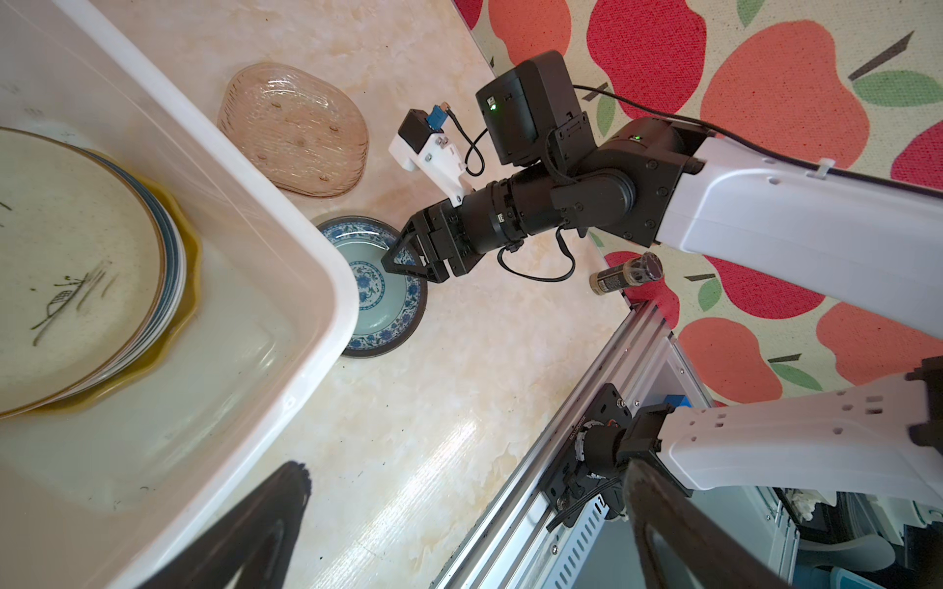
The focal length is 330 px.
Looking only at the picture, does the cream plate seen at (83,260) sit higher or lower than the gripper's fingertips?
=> The cream plate seen at (83,260) is higher in the picture.
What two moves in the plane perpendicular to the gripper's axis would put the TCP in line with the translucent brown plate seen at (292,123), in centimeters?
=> The gripper should go 19.5 cm left and 7.7 cm up.
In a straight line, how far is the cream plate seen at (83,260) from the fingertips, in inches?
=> 12.7 in in a straight line.
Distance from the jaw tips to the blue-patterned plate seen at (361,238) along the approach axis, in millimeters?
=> It's 314 mm.
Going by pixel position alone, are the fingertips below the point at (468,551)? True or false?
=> False.
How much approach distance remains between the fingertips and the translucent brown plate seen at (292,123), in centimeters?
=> About 36.7 cm along the axis.
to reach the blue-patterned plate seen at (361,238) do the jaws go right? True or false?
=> False.
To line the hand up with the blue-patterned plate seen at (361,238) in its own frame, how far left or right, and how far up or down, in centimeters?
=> To line the gripper up with the blue-patterned plate seen at (361,238) in its own frame, it should move 11.7 cm left and 3.7 cm down.
